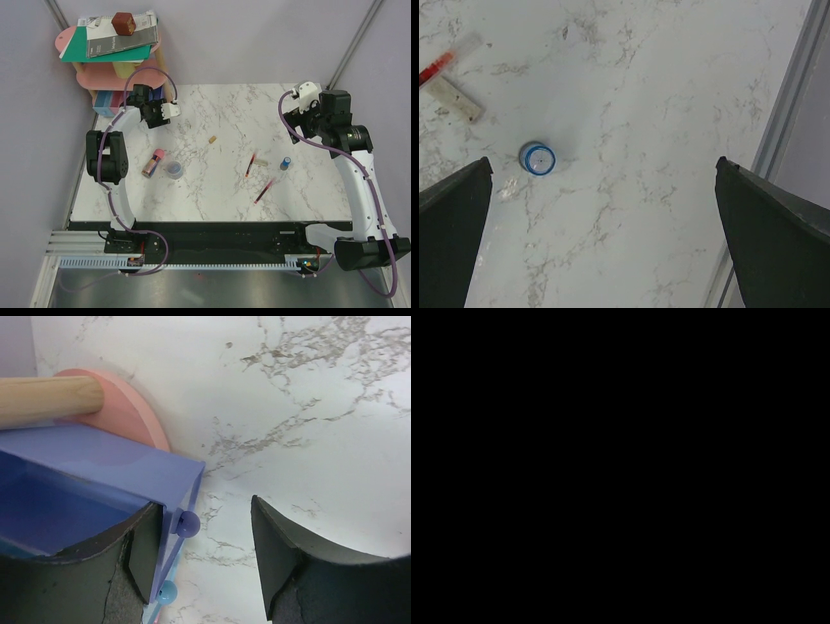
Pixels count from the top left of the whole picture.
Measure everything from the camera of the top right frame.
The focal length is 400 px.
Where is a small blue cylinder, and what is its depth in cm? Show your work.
Pixel: (538, 158)
Endpoints: (536, 141), (536, 175)
Span in the image = 175 − 141 = 34 px
Real span ≈ 3.1 cm
Distance = focal length × real span / span in the image = 400 × 3.1 / 34 = 36.5 cm
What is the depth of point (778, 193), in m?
0.107
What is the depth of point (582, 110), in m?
0.438
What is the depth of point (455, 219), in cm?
11.5
